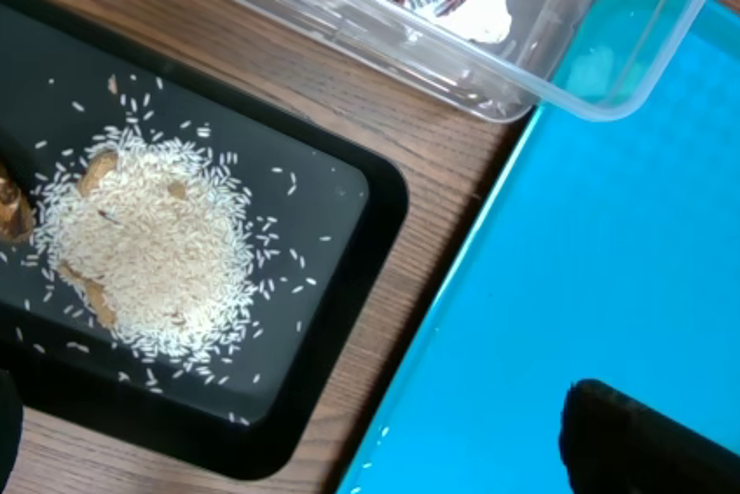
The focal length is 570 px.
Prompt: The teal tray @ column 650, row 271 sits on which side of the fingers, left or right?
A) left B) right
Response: B) right

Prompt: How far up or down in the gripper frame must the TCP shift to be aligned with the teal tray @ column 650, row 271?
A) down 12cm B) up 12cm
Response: A) down 12cm

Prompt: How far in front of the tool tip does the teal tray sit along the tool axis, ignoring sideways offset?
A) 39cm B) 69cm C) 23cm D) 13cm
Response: C) 23cm

